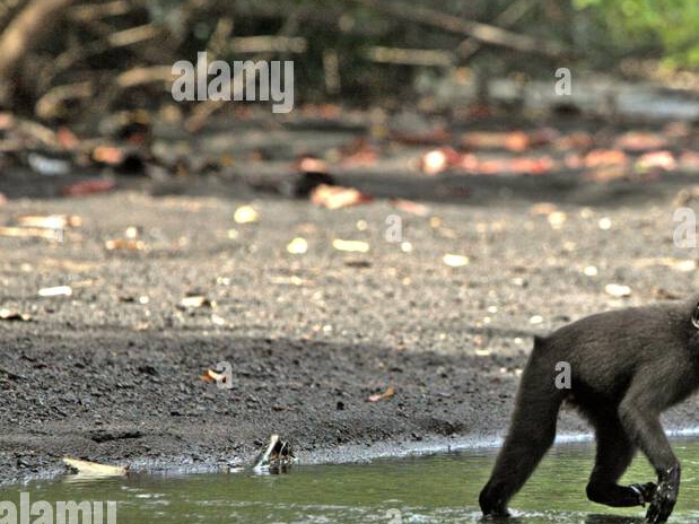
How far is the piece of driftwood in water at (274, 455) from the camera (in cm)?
1296.9
